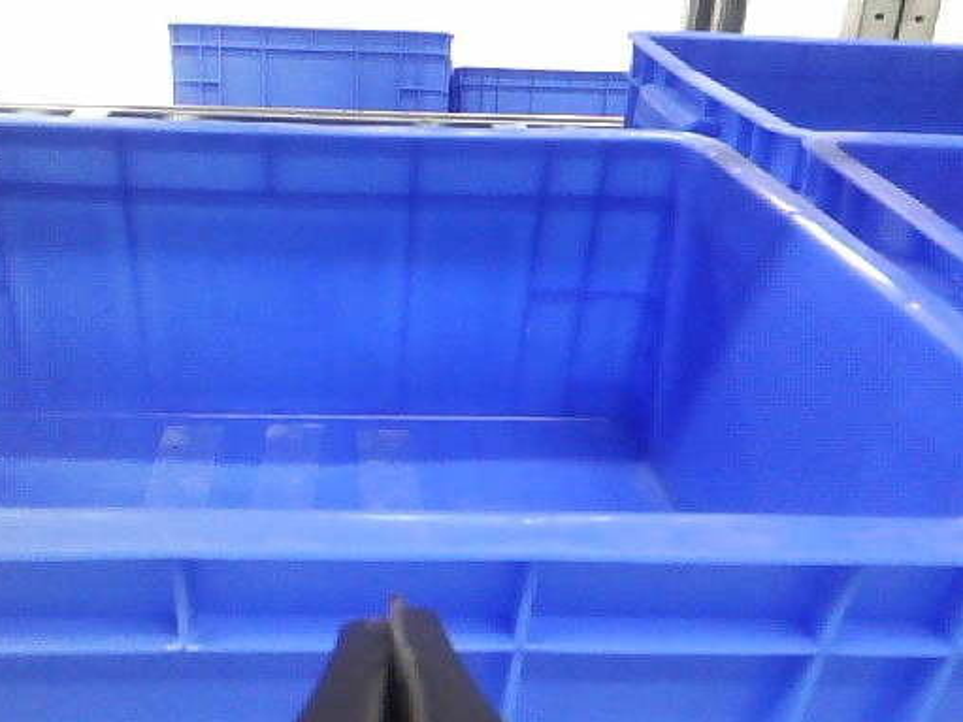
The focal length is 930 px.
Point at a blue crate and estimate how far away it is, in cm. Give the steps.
Location: (225, 65)
Opposite edges: (174, 63), (449, 73)
Apparent span = √((449 - 174)² + (73 - 63)²) = 275 px
Actual span ≈ 40.7 cm
Distance = focal length × actual span / apparent span = 930 × 40.7 / 275 = 137.6 cm
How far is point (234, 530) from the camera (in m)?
0.174
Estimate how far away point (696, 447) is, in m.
0.429
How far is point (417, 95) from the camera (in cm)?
139.9
